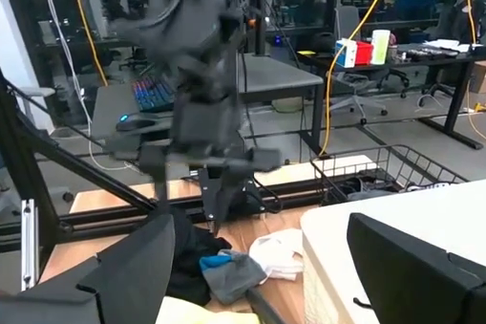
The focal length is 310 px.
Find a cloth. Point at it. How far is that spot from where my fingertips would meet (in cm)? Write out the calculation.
Where the fingertips would meet: at (267, 223), depth ≈ 10.9 cm
Cloth: at (232, 271), depth ≈ 47.7 cm
Ahead = object depth − fingertip depth = 47.7 − 10.9 = 36.8 cm
Right of the fingertips ≈ -1.8 cm
Down from the fingertips ≈ 13.7 cm
Total distance = √(ahead² + right² + down²) = √(36.8² + (-1.8)² + 13.7²) = 39.3 cm
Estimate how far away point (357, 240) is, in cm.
9.8
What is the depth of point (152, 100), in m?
1.10
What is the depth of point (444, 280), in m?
0.06
